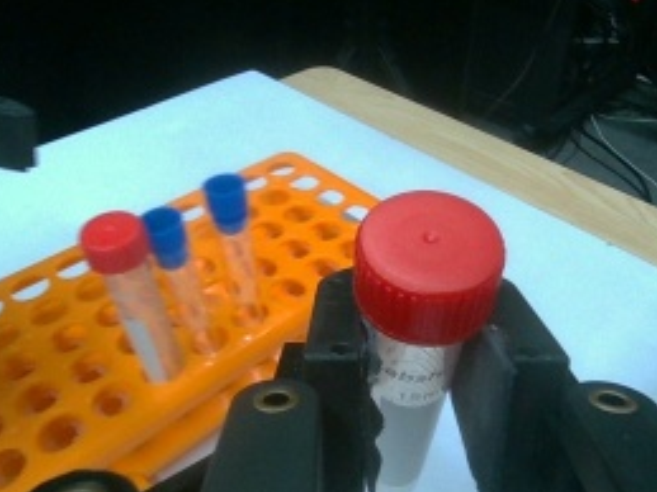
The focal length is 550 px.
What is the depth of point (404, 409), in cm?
9.8
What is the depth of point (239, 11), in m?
1.270
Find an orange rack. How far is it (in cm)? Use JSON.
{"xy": [49, 407], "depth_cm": 23.0}
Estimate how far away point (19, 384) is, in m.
0.226
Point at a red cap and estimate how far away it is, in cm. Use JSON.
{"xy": [429, 254], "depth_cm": 7.7}
